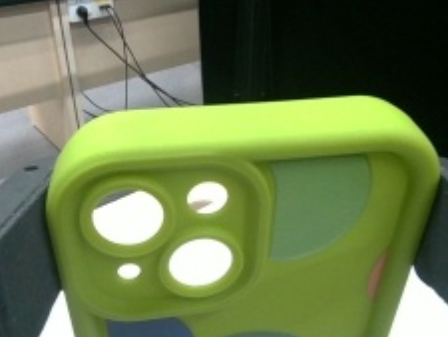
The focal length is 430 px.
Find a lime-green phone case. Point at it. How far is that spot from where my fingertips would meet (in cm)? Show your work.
Where the fingertips would meet: pixel (240, 176), depth ~ 11.4 cm
Lime-green phone case: pixel (237, 212), depth ~ 8.4 cm
Forward = object depth - fingertip depth = 8.4 - 11.4 = -3.0 cm
Right of the fingertips ~ -0.3 cm
Down from the fingertips ~ 0.5 cm
Distance = sqrt(forward**2 + right**2 + down**2) = sqrt((-3.0)**2 + (-0.3)**2 + 0.5**2) = 3.1 cm
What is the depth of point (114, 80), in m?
1.731
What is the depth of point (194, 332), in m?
0.095
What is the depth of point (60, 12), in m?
1.472
